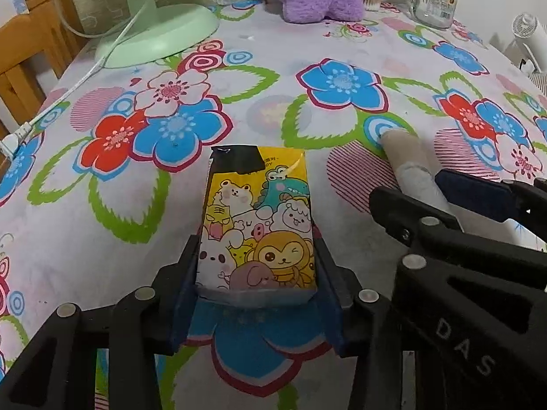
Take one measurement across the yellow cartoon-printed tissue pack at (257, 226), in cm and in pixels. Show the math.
Actual size: about 4.5 cm
Endpoints: (202, 226), (312, 226)
Size in pixels = 312 - 202 = 110 px
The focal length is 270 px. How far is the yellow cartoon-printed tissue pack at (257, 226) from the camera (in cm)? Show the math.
Depth = focal length * actual size / size in pixels = 270 * 4.5 / 110 = 11.0 cm
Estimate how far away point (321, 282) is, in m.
0.089
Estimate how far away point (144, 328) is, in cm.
6.3
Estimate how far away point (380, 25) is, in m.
0.313
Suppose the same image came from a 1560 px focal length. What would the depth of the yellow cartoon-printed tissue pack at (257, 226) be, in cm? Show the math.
Depth = focal length * actual size / size in pixels = 1560 * 4.5 / 110 = 63.8 cm
